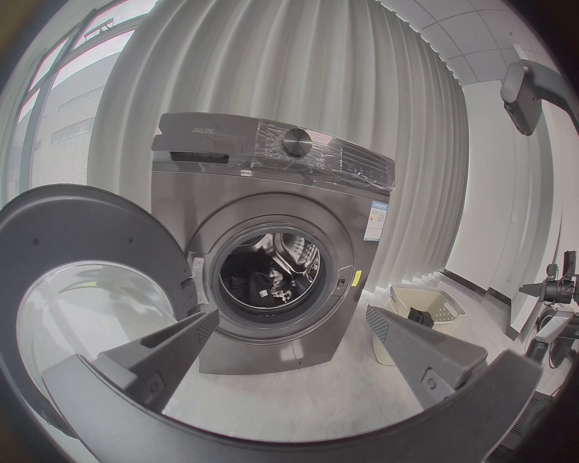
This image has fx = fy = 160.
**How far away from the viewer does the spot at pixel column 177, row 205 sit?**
Seen from the camera, the spot at pixel column 177, row 205 lies at a depth of 272 mm.

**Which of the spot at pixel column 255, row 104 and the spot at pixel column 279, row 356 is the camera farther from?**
From the camera's viewpoint, the farther of the spot at pixel column 255, row 104 and the spot at pixel column 279, row 356 is the spot at pixel column 255, row 104.

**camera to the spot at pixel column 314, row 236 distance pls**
The camera depth at the spot at pixel column 314, row 236 is 365 mm.

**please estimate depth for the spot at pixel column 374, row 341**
In this image, the depth of the spot at pixel column 374, row 341 is roughly 659 mm.

